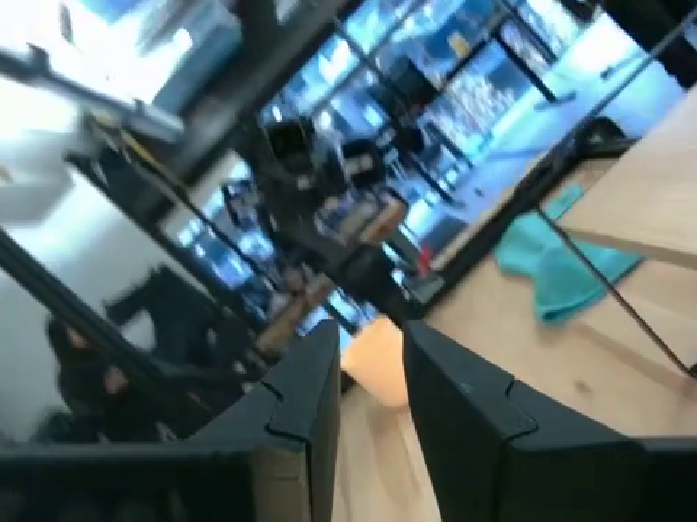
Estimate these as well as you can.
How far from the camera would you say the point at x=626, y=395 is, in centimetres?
35.3 cm
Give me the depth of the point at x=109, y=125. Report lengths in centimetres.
323.3 cm
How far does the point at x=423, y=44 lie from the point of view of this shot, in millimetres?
3887 mm
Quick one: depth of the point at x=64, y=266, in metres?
3.282 m
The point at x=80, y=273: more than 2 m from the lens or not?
yep
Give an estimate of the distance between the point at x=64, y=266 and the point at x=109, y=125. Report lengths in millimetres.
1038 mm
